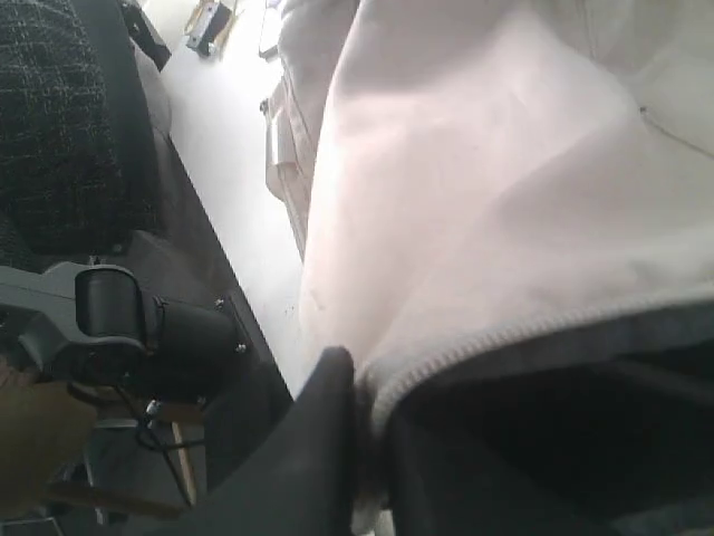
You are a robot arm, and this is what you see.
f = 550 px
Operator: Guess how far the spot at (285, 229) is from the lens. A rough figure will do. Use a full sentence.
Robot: Relative to the camera, the spot at (285, 229) sits at a depth of 588 mm.
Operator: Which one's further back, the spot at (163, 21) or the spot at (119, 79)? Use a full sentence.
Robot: Of the spot at (163, 21) and the spot at (119, 79), the one with the larger depth is the spot at (163, 21).
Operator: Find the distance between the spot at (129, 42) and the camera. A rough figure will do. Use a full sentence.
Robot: The spot at (129, 42) has a depth from the camera of 830 mm.
